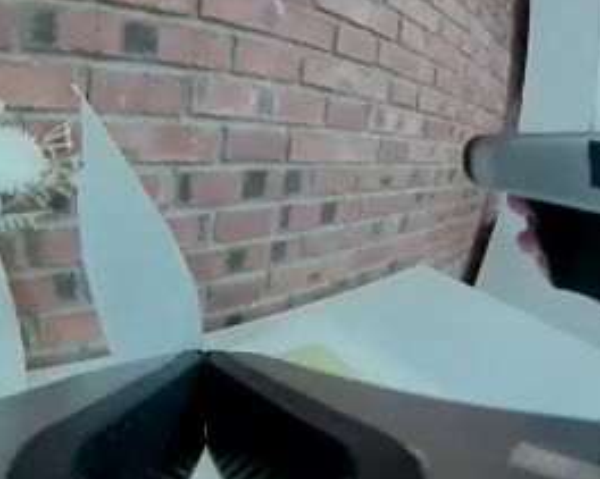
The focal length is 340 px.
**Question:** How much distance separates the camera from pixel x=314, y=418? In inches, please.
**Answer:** Approx. 2.9 inches.

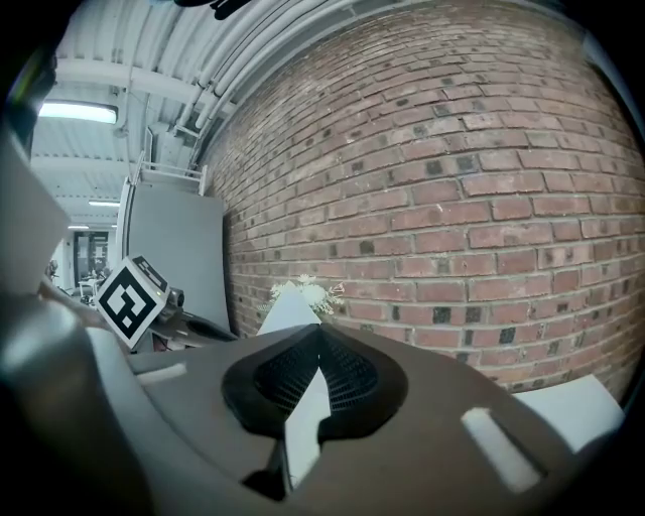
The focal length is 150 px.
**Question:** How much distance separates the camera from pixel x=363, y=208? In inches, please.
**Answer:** Approx. 15.7 inches.

